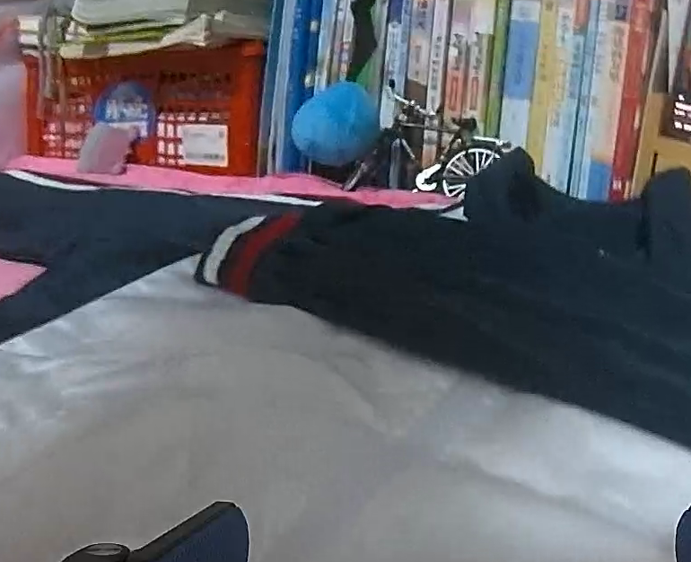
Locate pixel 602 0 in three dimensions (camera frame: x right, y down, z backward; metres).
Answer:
(0.210, -0.248, -0.518)

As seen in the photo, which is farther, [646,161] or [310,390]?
[646,161]

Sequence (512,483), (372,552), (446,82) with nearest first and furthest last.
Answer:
(372,552), (512,483), (446,82)

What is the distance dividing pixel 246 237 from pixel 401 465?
0.200 meters

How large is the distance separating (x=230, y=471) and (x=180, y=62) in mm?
550

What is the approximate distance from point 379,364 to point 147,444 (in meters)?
0.103

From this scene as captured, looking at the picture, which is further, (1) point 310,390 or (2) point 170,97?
(2) point 170,97

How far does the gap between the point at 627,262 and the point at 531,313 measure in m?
0.083

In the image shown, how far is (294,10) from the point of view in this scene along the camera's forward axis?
607 mm

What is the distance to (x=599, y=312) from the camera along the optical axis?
0.995 feet

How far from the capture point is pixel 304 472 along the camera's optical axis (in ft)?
0.679

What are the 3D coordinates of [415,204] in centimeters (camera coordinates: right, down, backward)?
(5.7, -6.4, -56.2)

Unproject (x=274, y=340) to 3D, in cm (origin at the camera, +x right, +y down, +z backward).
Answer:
(-3.1, 2.5, -29.2)

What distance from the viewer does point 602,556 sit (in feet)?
0.555

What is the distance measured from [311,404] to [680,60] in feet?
1.500

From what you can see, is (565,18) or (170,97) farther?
(170,97)

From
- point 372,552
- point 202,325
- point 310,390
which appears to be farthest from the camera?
point 202,325

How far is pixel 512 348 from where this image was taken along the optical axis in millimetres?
278

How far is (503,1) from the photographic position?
1.836 ft

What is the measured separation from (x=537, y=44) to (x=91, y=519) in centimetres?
53.6

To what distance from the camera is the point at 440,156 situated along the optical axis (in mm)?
588

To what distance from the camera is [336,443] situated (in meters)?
0.223

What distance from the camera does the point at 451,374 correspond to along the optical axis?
0.893ft
